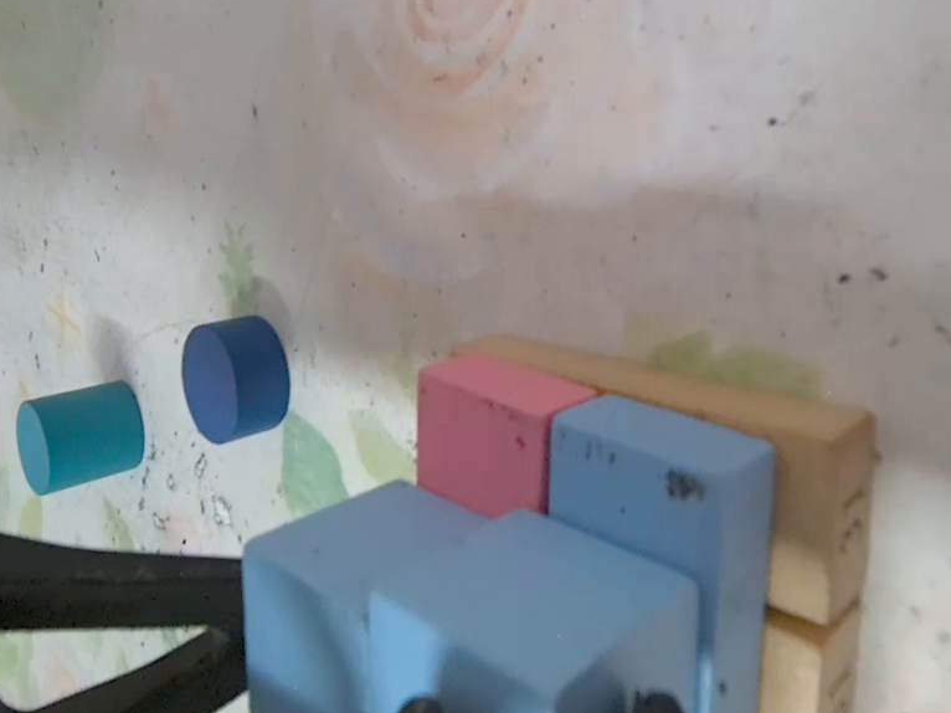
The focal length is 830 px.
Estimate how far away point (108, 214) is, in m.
0.290
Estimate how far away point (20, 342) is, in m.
0.366
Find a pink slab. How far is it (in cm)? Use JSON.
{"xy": [487, 405], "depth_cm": 13.0}
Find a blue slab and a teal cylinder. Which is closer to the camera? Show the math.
Blue slab: at (661, 483), depth ≈ 11.0 cm
Teal cylinder: at (81, 431), depth ≈ 27.4 cm
Comparison: 11.0 < 27.4
Answer: blue slab
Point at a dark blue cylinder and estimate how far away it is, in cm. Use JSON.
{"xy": [238, 380], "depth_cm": 21.2}
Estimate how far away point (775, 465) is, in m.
0.114
